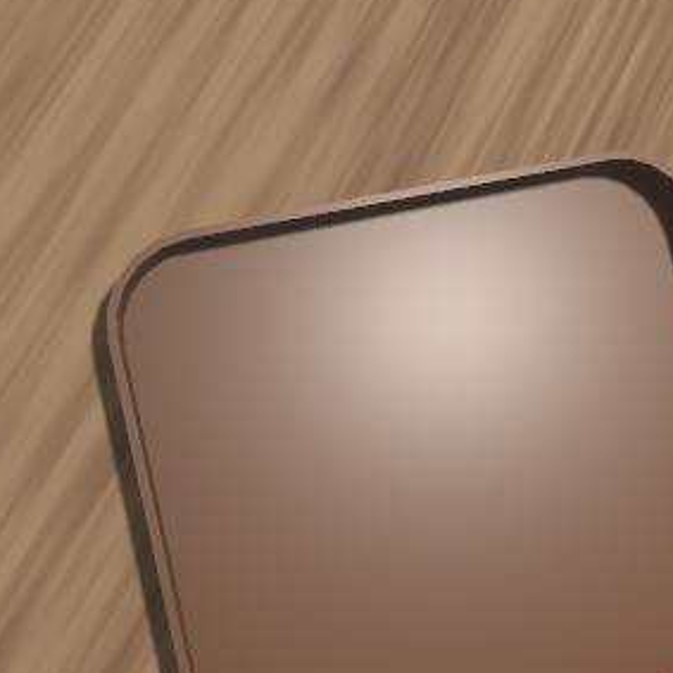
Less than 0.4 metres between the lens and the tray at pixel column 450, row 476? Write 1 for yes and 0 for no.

1

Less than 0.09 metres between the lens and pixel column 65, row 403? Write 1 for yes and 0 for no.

0

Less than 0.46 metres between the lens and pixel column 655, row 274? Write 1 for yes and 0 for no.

1

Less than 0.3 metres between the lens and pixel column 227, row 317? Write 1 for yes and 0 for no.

1

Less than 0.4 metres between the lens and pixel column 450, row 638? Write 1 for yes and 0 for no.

1

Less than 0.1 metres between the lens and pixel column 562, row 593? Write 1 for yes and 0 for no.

0

